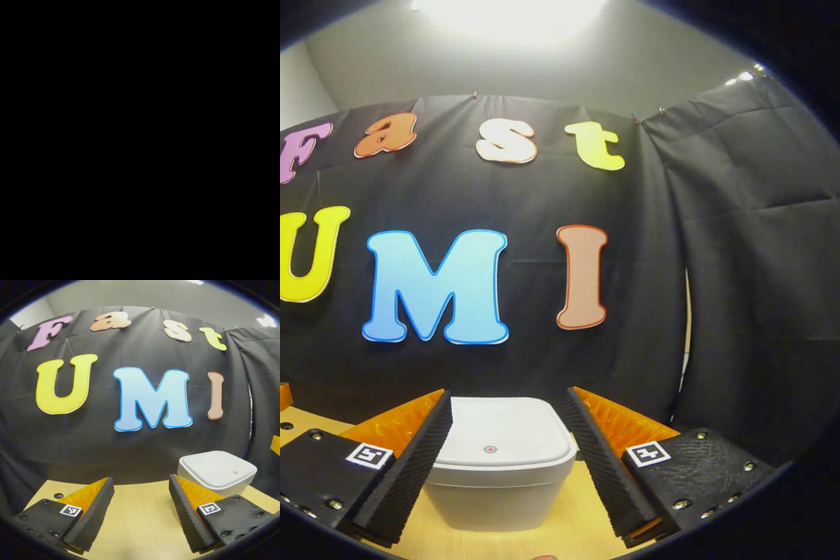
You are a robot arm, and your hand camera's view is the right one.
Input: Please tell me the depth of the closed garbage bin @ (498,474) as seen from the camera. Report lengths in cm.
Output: The depth is 18.6 cm.
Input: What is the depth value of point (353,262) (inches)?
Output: Estimated at 16.7 in.
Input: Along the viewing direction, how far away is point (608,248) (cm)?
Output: Looks like 64.7 cm.
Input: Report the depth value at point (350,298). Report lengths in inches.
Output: Maybe 16.2 in.
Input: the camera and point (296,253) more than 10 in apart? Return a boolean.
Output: true
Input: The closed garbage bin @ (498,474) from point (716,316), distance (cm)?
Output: 59.4 cm
